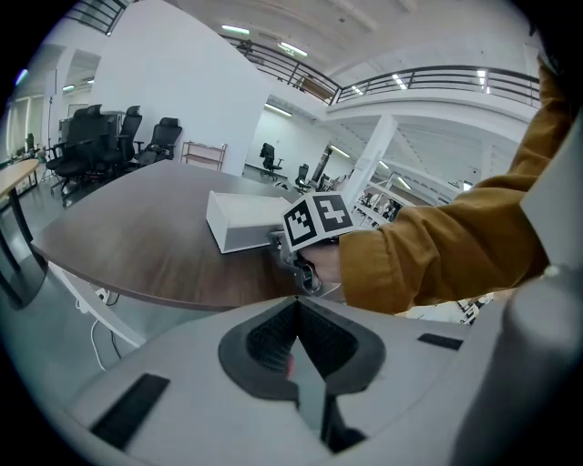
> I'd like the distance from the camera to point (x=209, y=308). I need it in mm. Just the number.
181
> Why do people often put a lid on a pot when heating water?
A lid traps heat and steam, so the water boils faster.
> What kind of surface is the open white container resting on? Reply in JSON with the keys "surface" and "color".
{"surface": "table", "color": "brown"}
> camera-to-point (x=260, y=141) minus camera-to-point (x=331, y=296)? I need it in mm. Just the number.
4208
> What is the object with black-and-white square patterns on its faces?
It is a white cube-shaped marker block with printed black-and-white codes, held near the person's hand.
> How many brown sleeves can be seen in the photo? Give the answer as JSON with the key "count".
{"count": 1}
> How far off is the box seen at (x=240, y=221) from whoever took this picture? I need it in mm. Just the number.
266
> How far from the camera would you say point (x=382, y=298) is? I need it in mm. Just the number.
138
